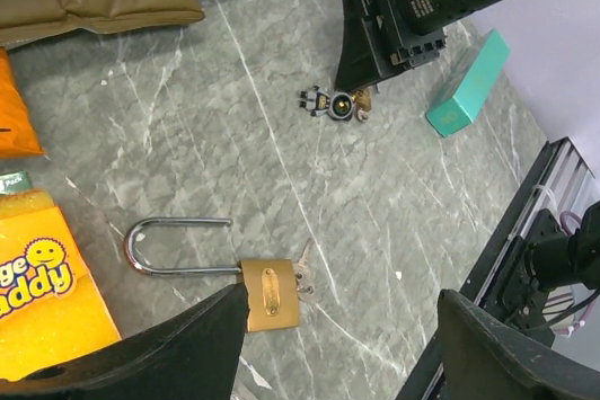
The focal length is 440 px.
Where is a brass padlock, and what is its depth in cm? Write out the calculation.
Pixel: (268, 278)
Edge pixels: (266, 261), (273, 328)
Span in pixels = √((273 − 266)² + (328 − 261)²) = 67 px
True span ≈ 5.4 cm
Distance = focal length × true span / span in pixels = 440 × 5.4 / 67 = 35.5 cm
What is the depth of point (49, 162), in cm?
29.5
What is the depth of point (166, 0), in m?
0.319
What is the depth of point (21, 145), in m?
0.256
